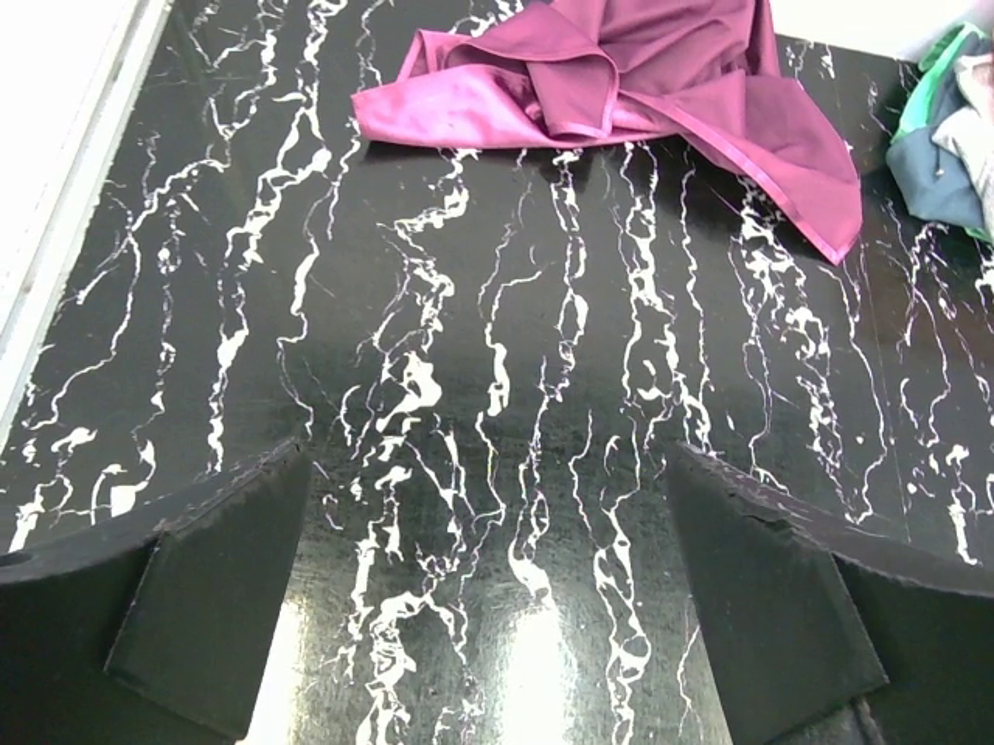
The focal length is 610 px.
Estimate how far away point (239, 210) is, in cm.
42.8
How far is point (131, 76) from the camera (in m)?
0.454
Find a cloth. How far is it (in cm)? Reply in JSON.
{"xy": [575, 73], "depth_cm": 48.4}
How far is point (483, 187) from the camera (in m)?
0.469
